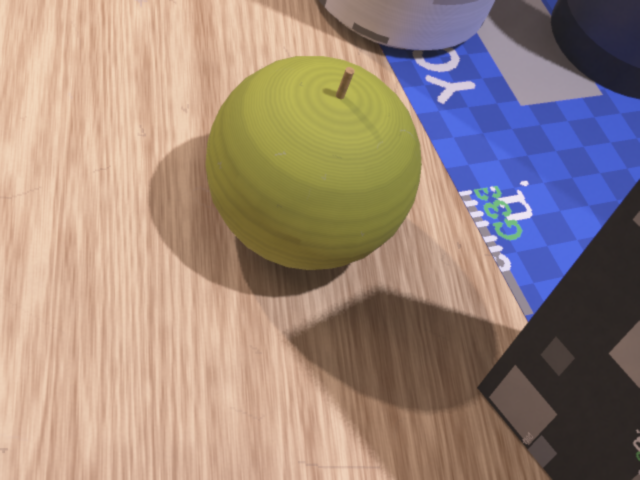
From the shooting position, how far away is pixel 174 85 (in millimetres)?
368

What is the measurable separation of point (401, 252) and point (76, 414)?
0.117m

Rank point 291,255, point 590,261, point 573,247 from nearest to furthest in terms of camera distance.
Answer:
point 590,261 < point 291,255 < point 573,247

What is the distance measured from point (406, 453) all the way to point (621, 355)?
0.229 feet

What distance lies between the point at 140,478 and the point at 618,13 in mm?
244

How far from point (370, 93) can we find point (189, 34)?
4.06 inches

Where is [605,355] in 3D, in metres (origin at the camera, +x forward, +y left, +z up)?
(0.278, -0.073, -0.029)

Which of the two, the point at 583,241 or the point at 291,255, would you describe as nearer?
the point at 291,255

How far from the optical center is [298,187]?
293 millimetres

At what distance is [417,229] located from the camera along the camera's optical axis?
0.358 meters

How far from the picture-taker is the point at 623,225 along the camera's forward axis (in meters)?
0.256

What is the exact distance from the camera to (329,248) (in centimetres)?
30.5

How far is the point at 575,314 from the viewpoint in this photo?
0.920 ft

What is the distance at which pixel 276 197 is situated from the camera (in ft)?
0.970

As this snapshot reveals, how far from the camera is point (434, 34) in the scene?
395 mm

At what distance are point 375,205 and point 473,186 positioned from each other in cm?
8.4

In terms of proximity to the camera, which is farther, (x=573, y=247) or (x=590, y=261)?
(x=573, y=247)

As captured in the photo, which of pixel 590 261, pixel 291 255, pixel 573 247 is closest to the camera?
pixel 590 261

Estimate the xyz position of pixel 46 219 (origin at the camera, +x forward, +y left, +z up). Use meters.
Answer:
(0.323, 0.081, 0.006)

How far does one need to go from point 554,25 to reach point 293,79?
6.74 inches

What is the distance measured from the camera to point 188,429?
0.970 ft

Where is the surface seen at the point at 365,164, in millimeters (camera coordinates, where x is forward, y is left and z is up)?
(296, -12, 21)

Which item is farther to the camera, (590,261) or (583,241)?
(583,241)
